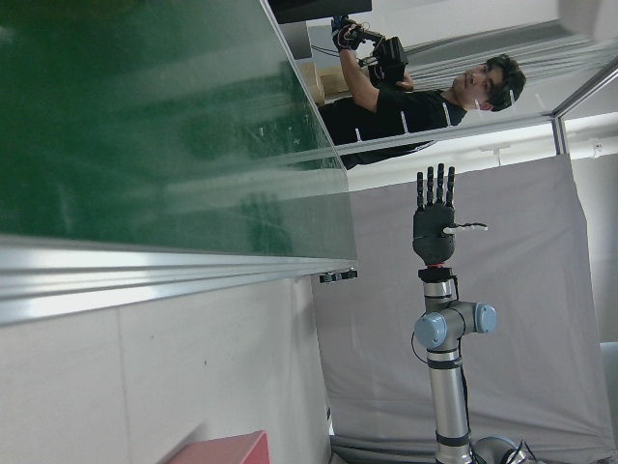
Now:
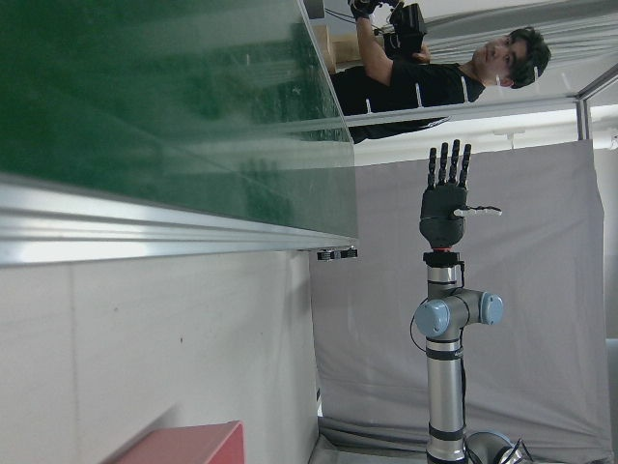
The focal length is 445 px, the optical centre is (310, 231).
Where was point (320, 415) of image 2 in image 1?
[331, 433]
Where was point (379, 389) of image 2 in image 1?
[386, 404]
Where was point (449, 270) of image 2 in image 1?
[444, 284]
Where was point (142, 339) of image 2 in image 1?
[174, 362]
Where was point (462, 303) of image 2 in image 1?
[457, 314]
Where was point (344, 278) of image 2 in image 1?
[346, 299]
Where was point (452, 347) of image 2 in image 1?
[451, 356]
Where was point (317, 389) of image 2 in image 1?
[327, 408]
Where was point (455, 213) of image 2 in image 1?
[444, 231]
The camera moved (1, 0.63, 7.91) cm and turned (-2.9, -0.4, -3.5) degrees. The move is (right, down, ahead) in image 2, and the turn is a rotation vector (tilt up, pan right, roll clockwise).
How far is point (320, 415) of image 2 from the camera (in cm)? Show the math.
Match in image 1: (331, 433)
Lens distortion: small
Without the rotation = (331, 433) rotated by (2.9, 0.4, 3.5) degrees = (322, 407)
Parallax in y = 407 − 415 = -8 px, too small to triangulate
Estimated depth ≈ 159.3 cm
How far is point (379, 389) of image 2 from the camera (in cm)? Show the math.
Match in image 1: (386, 404)
Lens distortion: small
Without the rotation = (386, 404) rotated by (2.9, 0.4, 3.5) degrees = (378, 383)
Parallax in y = 383 − 389 = -6 px, too small to triangulate
Estimated depth ≈ 154.1 cm
